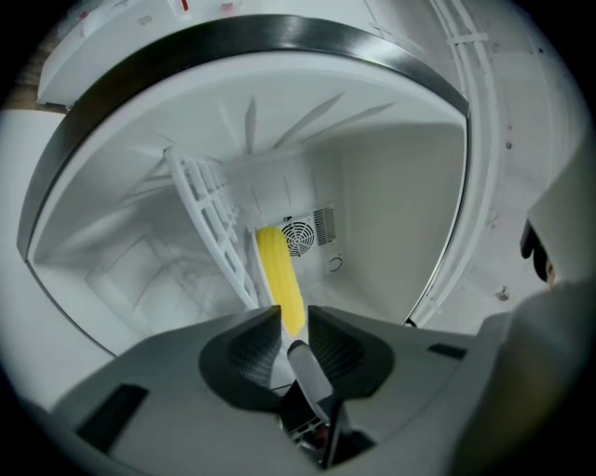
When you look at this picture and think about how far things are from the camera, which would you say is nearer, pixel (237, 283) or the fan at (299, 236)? pixel (237, 283)
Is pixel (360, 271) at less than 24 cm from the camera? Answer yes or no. no
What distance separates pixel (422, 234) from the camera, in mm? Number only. 155
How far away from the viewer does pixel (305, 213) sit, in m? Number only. 0.277
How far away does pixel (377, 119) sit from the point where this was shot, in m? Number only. 0.088
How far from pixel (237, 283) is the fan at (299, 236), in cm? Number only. 20.3
